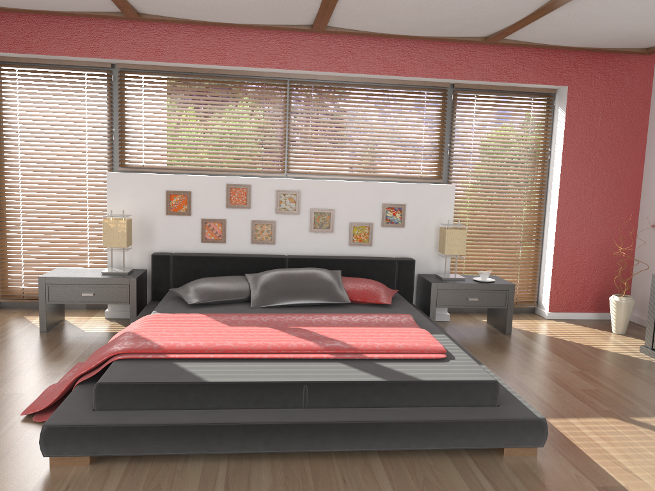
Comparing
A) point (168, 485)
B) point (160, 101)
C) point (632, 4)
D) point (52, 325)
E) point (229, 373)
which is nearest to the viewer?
point (168, 485)

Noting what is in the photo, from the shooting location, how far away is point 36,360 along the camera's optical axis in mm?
3623

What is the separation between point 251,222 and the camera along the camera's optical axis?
4.73 meters

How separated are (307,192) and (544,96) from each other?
237cm

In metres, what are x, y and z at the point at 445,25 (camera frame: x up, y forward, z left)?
(1.56, 4.02, -0.84)

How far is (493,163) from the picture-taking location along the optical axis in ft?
17.1

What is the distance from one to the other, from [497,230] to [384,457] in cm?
323

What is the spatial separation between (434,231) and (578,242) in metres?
1.41

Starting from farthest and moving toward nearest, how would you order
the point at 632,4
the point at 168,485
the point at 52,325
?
the point at 52,325
the point at 632,4
the point at 168,485

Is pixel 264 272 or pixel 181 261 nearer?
pixel 264 272

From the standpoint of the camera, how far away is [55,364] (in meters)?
3.57

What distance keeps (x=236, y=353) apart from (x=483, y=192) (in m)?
3.18

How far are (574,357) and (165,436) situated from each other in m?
3.03

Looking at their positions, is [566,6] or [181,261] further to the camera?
[181,261]

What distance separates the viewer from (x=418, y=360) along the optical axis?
9.64 feet

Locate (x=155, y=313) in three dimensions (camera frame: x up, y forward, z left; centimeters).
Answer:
(-44, 368, 111)

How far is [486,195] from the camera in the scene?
17.1 ft

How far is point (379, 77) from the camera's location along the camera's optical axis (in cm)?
489

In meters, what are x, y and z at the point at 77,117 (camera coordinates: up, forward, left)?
(1.06, 4.73, 2.08)

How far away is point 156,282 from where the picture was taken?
178 inches

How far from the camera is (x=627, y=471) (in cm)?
249

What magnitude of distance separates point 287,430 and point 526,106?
13.0ft

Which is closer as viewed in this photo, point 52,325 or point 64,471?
point 64,471
